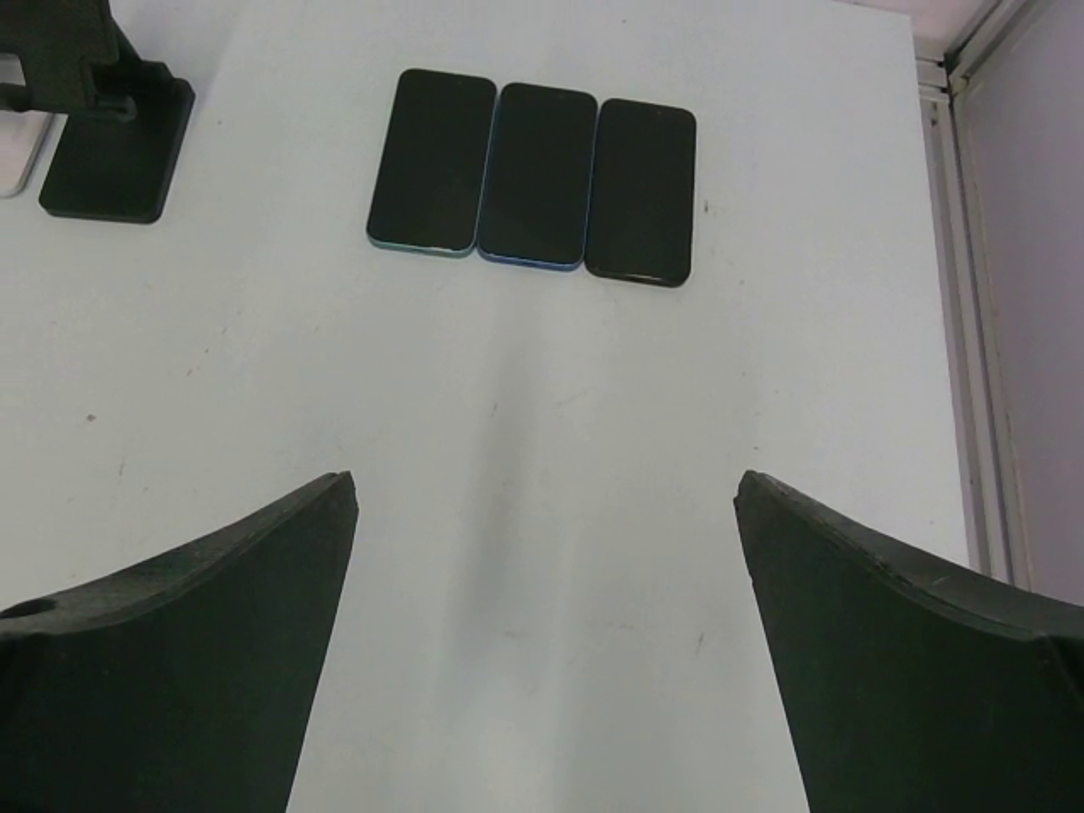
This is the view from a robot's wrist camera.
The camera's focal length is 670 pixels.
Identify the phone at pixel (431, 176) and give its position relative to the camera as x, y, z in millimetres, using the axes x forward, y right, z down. [438, -79, -155]
